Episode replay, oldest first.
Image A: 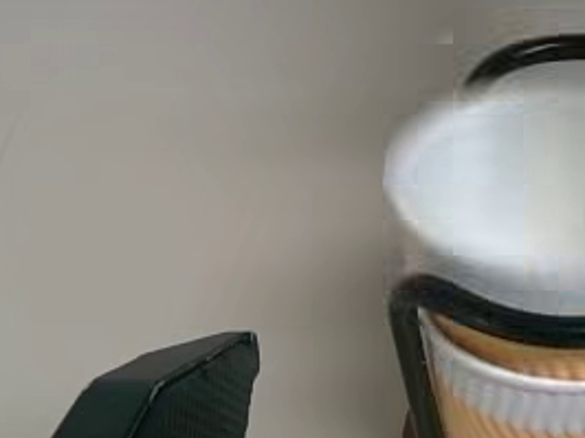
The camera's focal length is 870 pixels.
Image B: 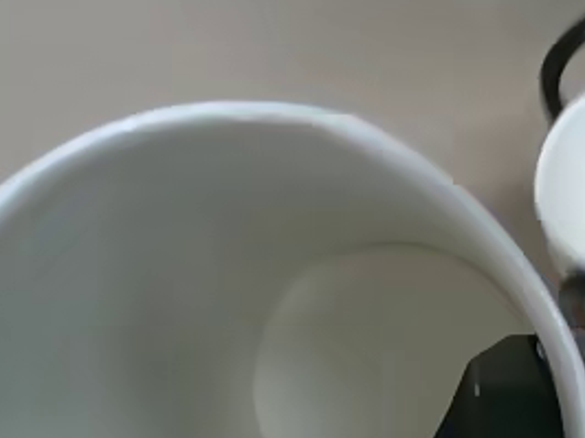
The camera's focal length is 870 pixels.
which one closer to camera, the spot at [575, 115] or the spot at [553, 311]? the spot at [553, 311]
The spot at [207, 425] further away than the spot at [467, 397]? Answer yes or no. yes
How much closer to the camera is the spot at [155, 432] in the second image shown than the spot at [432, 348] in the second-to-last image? 0.053 m
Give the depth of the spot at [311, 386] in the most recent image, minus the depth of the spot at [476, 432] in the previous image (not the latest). -0.045 m
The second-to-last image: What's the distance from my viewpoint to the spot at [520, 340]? approximately 0.151 m
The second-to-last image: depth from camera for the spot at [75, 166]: approximately 0.396 m
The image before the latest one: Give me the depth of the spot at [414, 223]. approximately 0.174 m
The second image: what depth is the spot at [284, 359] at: approximately 0.139 m
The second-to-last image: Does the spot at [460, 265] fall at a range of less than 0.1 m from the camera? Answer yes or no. no
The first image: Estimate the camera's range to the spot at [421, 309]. approximately 0.166 m
